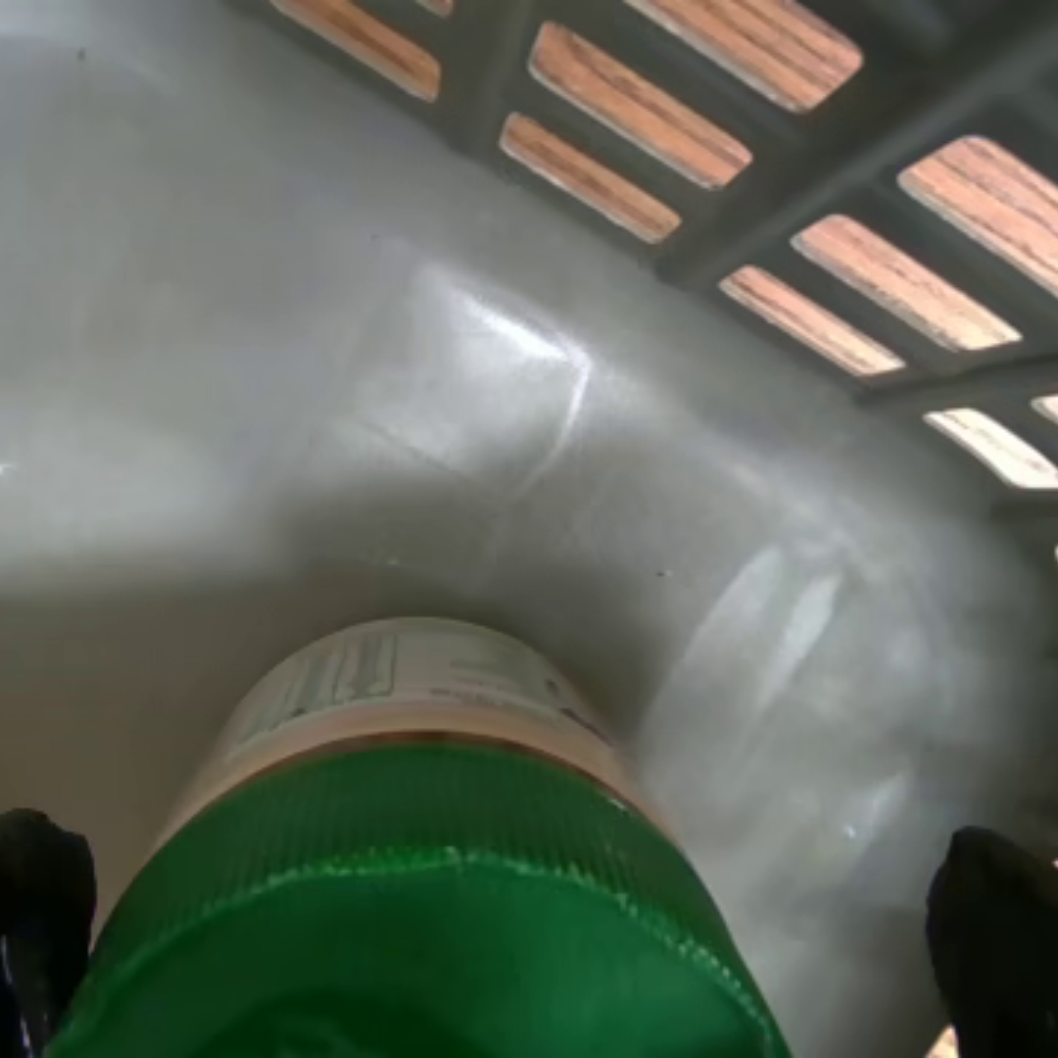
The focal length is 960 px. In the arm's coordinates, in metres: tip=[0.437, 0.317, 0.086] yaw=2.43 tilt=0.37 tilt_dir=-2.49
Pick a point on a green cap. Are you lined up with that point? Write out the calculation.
Green cap: at (415, 906)
Spot straight below the gripper: (492, 870)
Offset right in the picture ~ -0.007 m
Offset up in the picture ~ 0.008 m (measured in the arm's xy plane; from this camera angle, the point appears below the landing spot)
Picture right, in the arm's axes = (cos(yaw), sin(yaw)) = (cos(2.43), sin(2.43)) = (-0.757, 0.653)
Picture up, in the arm's axes = (-sin(yaw), cos(yaw)) = (-0.653, -0.757)
Move = offset right * picture right + offset up * picture up = -0.007 * (-0.757, 0.653) + 0.008 * (-0.653, -0.757) = (0.000, -0.011) m
Goal = tip + move = (0.437, 0.317) + (0.000, -0.011) = (0.437, 0.306) m
Distance to move = sqrt(0.000**2 + (-0.011)**2) = 0.011 m
Lined up (within 0.02 m)? 0.011 < 0.02, so yes
